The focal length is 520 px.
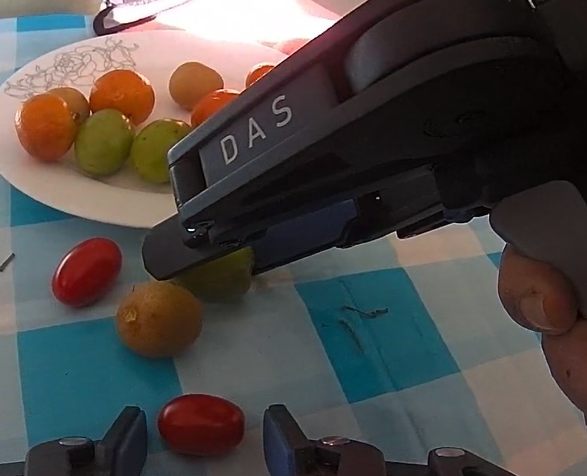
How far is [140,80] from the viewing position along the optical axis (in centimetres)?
25.9

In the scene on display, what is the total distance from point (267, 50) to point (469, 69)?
0.292 metres

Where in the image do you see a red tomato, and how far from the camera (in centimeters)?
(200, 424), 15.5 centimeters

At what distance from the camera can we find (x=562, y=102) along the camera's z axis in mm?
95

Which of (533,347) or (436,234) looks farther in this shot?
(436,234)

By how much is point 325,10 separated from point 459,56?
33.9 cm

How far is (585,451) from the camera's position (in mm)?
200

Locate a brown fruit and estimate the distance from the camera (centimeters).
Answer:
(158, 318), 17.1 centimeters

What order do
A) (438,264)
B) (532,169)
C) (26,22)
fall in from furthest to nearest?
(26,22) → (438,264) → (532,169)

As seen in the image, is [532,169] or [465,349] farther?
[465,349]

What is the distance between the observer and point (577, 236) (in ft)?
0.351

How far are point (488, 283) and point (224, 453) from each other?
160 millimetres

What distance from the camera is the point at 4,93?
262 millimetres

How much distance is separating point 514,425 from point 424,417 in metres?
0.046

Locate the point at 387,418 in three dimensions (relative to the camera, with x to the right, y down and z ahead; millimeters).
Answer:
(37, 67, 188)

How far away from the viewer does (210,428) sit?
15.6cm

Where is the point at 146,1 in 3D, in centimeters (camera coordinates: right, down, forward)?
(-11.6, -20.3, 39.9)

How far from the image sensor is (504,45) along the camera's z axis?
7.8 cm

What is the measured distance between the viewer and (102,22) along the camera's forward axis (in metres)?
0.375
